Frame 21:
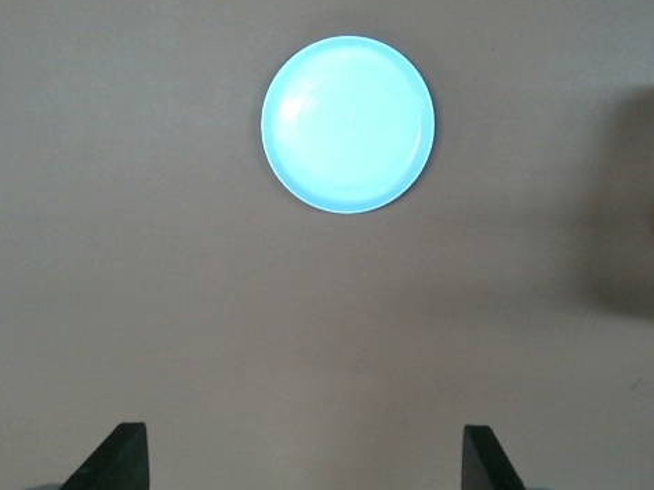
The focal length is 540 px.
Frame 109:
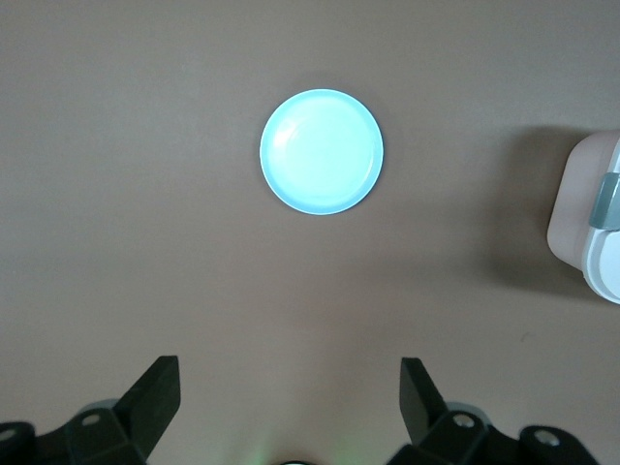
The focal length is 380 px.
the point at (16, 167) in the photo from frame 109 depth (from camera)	60.8 cm
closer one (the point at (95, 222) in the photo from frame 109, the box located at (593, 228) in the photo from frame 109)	the box located at (593, 228) in the photo from frame 109
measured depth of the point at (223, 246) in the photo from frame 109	61.8 cm
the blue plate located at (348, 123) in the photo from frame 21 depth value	58.1 cm
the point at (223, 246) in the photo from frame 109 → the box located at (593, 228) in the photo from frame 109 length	51.2 cm
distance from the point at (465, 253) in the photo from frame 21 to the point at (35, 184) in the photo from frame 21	50.3 cm
